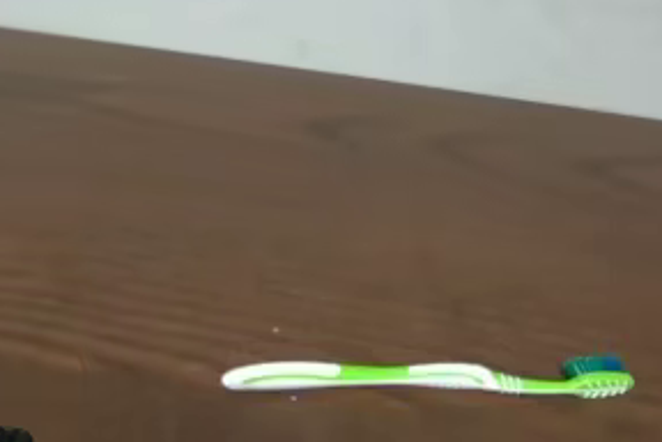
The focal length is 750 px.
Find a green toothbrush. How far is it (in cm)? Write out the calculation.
Pixel: (598, 378)
Edge pixels: (224, 384), (630, 375)
Apparent size = √((630 − 224)² + (384 − 375)²) = 406 px
Actual size ≈ 18.8 cm
Distance = focal length × actual size ÷ apparent size = 750 × 18.8 ÷ 406 = 34.7 cm
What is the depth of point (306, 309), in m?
0.37
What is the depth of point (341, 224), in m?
0.43
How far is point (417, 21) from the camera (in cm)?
58.5
